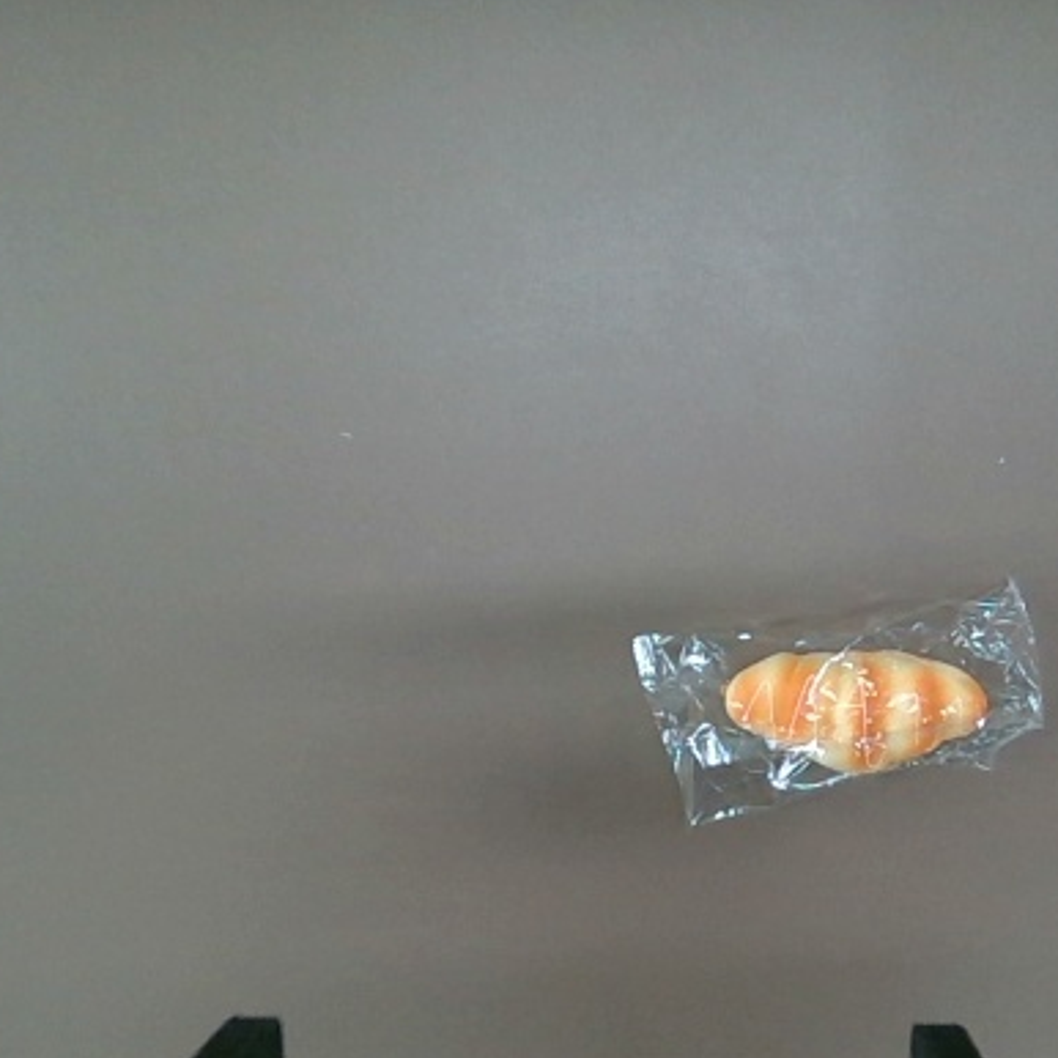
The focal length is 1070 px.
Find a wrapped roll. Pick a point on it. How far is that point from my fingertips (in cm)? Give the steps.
Where the fingertips would meet: at (589, 987), depth ≈ 16.3 cm
Wrapped roll: at (848, 705), depth ≈ 53.1 cm
Ahead = object depth − fingertip depth = 53.1 − 16.3 = 36.8 cm
Right of the fingertips ≈ 10.2 cm
Down from the fingertips ≈ -2.3 cm
Total distance = √(ahead² + right² + down²) = √(36.8² + 10.2² + (-2.3)²) = 38.3 cm
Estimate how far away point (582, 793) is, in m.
0.58
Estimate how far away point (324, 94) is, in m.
0.51
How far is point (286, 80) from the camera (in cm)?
50.5
